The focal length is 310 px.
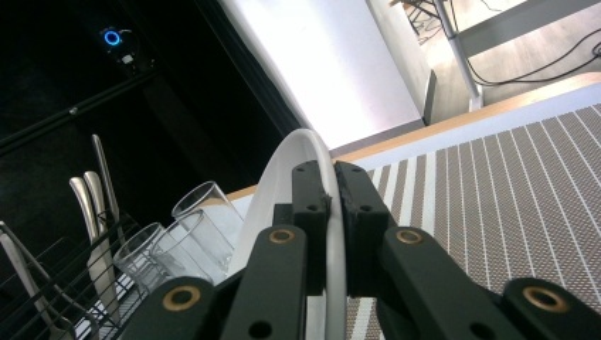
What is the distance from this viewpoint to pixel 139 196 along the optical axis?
1358 millimetres

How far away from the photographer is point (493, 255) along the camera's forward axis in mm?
216

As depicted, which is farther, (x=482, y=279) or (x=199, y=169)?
(x=199, y=169)

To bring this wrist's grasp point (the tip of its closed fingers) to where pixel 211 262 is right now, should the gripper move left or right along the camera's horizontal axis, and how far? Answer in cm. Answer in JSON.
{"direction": "left", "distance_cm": 9.1}

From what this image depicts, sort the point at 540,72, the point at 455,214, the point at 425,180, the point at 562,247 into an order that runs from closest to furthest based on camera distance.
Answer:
the point at 562,247
the point at 455,214
the point at 425,180
the point at 540,72

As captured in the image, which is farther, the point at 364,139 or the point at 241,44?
the point at 364,139

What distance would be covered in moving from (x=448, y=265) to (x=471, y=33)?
179.6 cm

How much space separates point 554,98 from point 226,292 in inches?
15.43

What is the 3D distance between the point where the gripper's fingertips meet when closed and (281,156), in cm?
9.1

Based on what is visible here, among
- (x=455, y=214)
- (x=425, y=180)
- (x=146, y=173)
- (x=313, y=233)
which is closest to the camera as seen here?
(x=313, y=233)

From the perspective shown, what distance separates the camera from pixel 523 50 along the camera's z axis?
180.7 cm

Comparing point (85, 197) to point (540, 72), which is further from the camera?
point (540, 72)

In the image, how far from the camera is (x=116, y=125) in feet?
4.408

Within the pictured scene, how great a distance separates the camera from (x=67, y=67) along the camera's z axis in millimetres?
1257

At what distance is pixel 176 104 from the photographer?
62.65 inches

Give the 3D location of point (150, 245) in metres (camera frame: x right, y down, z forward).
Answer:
(-0.158, 0.082, 0.326)

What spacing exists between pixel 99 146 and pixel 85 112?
99.8 cm

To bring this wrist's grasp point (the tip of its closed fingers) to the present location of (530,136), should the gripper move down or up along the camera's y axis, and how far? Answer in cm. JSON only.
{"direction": "up", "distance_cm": 3.8}

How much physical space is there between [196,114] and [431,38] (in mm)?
2598

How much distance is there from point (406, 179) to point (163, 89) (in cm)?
150.8

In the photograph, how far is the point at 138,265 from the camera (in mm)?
325

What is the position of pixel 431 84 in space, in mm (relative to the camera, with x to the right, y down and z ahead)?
(903, -581, 2096)

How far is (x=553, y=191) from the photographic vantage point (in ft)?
0.755

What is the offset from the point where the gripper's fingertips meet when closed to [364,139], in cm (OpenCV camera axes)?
(40.8, -19.5, 184.8)

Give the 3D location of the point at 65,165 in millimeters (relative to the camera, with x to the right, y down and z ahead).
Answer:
(-886, -16, 1159)

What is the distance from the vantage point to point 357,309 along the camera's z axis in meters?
0.243

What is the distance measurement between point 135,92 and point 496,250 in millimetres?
1588
